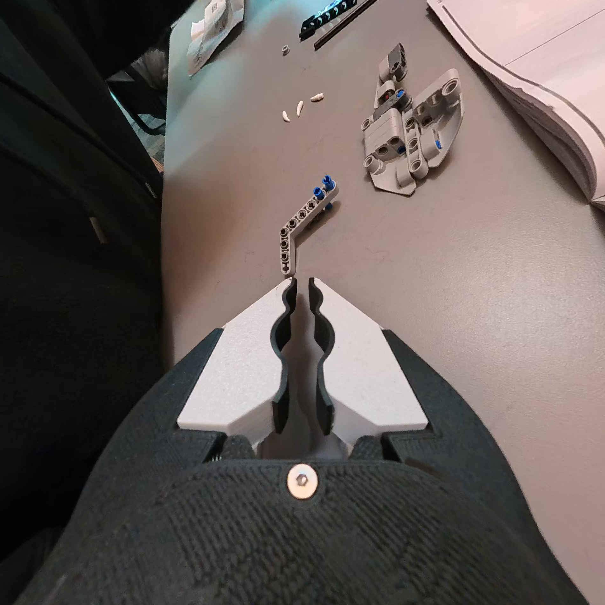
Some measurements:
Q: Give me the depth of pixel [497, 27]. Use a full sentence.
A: The depth of pixel [497, 27] is 14.9 centimeters.
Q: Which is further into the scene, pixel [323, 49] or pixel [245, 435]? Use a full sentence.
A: Of the pair pixel [323, 49] and pixel [245, 435], the one farther out is pixel [323, 49].
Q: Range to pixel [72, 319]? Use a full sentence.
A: The distance between the lens and pixel [72, 319] is 16.5 centimeters.
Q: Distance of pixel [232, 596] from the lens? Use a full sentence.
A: Pixel [232, 596] appears at a camera distance of 3.7 centimeters.
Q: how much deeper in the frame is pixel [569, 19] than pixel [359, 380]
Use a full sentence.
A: Depth-wise, pixel [569, 19] exceeds pixel [359, 380] by 5.4 centimeters.
